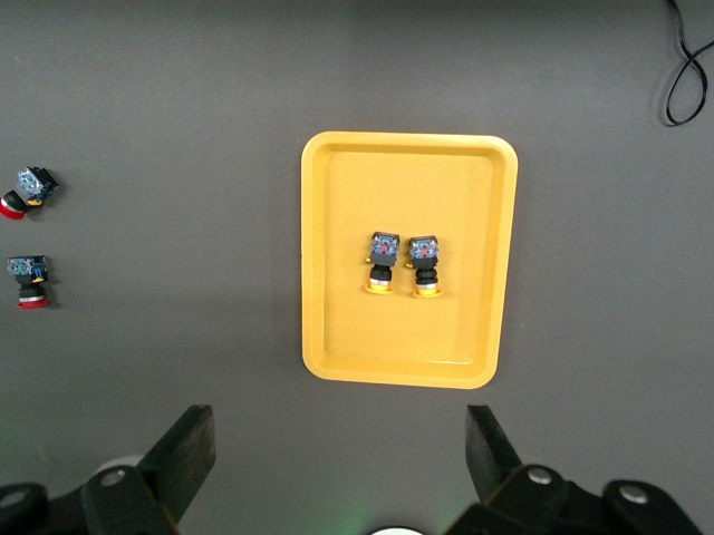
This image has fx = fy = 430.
object width the yellow tray (metres): 0.26
